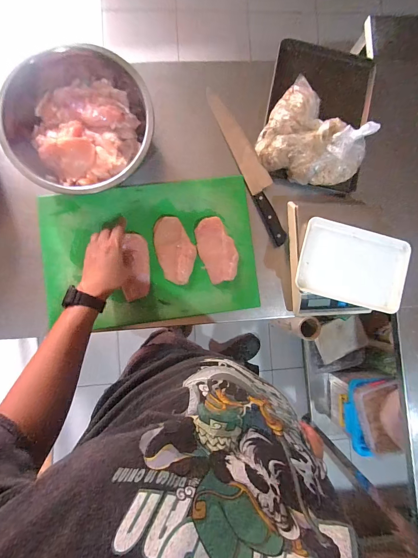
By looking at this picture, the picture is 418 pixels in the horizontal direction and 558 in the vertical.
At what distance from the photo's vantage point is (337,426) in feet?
4.095

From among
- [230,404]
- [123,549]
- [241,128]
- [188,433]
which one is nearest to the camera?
[123,549]

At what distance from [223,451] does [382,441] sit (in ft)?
3.375

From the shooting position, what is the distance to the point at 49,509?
183mm

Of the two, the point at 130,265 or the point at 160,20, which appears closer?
the point at 130,265

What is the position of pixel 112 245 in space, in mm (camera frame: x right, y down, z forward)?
(-177, -62, 512)

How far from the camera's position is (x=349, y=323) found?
4.010ft

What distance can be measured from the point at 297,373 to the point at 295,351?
116 millimetres

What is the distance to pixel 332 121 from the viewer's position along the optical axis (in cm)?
54.3

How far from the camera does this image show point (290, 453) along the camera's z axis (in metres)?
0.310

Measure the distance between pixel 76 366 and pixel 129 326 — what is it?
0.155 meters

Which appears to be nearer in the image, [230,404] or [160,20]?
[230,404]

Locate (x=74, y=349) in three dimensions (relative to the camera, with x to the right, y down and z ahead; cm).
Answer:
(-21.8, 11.5, 45.5)

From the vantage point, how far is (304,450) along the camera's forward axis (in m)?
0.332

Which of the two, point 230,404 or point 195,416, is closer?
point 195,416

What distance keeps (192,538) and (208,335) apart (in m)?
1.217

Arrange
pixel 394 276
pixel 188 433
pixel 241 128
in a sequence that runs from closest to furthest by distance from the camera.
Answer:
pixel 188 433, pixel 394 276, pixel 241 128

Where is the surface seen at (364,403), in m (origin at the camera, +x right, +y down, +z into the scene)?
(0.582, 0.464, 1.045)

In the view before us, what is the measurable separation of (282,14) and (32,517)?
6.830ft

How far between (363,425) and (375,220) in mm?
770

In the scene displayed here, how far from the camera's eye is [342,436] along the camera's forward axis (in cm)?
121.4

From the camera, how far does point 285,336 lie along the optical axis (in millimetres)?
1419

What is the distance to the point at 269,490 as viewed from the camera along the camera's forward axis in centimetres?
26.2
